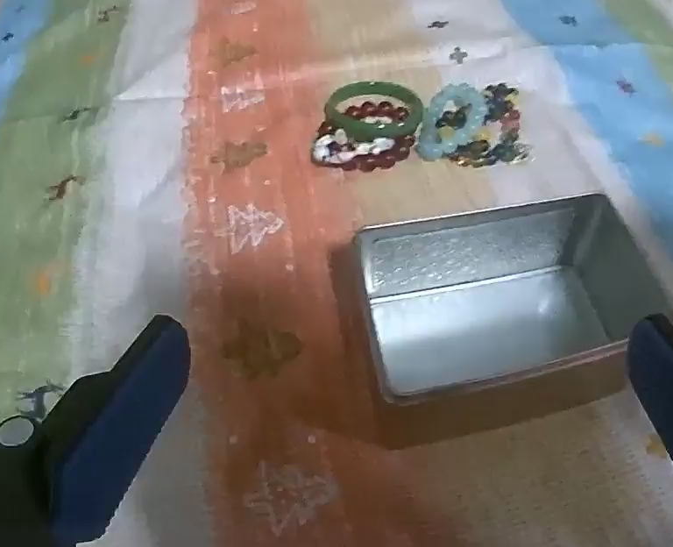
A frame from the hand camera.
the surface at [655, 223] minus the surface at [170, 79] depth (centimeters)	-9.2
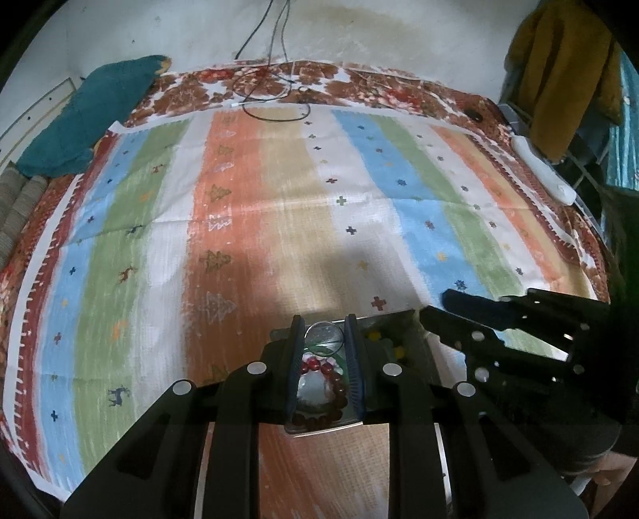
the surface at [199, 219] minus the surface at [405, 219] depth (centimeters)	-5.5
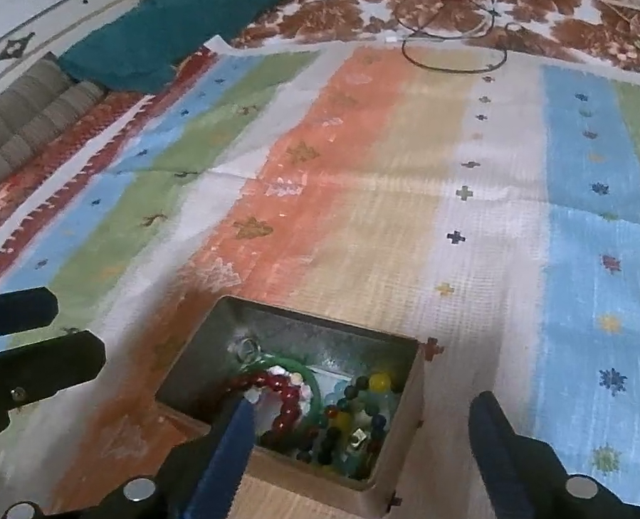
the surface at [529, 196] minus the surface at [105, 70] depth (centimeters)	-42.4
